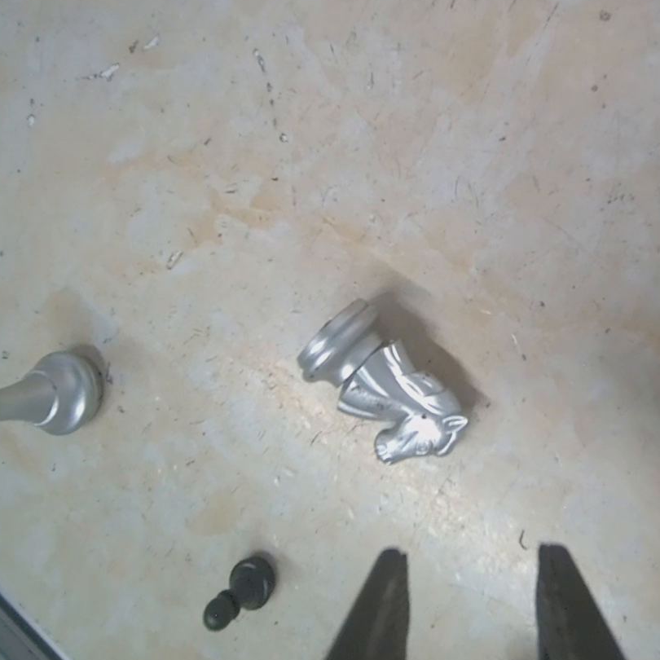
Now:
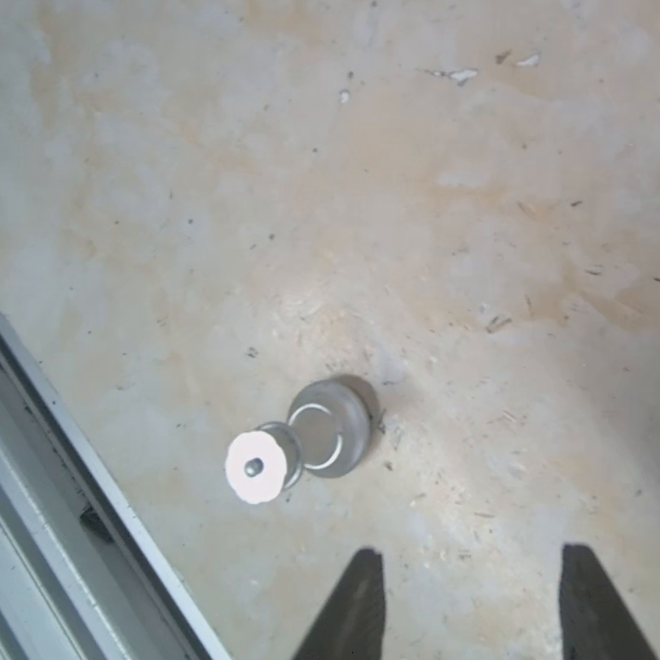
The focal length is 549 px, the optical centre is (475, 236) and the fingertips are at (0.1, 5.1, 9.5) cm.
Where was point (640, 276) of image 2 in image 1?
[262, 181]
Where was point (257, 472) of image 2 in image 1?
out of view
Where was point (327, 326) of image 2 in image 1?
[55, 310]
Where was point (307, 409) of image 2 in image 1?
[27, 376]
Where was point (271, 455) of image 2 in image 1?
out of view
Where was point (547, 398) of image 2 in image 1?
[221, 306]
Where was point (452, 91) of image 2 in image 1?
[104, 87]
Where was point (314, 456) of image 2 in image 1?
[35, 413]
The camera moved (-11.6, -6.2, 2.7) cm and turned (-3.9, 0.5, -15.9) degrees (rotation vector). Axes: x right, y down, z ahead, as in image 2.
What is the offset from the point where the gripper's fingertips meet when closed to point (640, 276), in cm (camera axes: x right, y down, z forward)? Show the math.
Match in image 1: (262, 181)
Lens distortion: small
With the camera's turn undone = (262, 181) rotated by (3.9, -0.5, 15.9) degrees = (283, 85)
Shift in x = 283 - 640 = -357 px
Pixels from centre = 283 - 475 = -192 px
Depth = (focal length * move right - pixels from centre * move ahead) / shift = (549 * (-11.6) - (-192) * 2.7) / (-357) = (-6368.4 - (-518.4)) / (-357) = -5850 / (-357) = 16.4 cm
Right of the camera = (x - centre x) * depth / focal length = (640 - 475) * 16.4 / 549 = 4.9 cm
Down from the camera = (y - centre y) * depth / focal length = (276 - 236) * 16.4 / 549 = 1.2 cm
Offset = (right, down, depth) - fingertips = (4.9, 1.2, 16.4) - (0.1, 5.1, 9.5) = (4.8, -3.9, 6.9) cm
Between the fingers? no
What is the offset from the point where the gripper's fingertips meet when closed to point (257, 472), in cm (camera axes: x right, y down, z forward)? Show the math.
Match in image 1: out of view, so can't triangulate
Estimated depth ~ 14.2 cm
Right of the camera ~ -5.6 cm
Down from the camera ~ 5.7 cm
Offset = (right, down, depth) - fingertips = (-5.6, 5.7, 14.2) - (0.1, 5.1, 9.5) = (-5.7, 0.6, 4.7) cm
Between the fingers? no
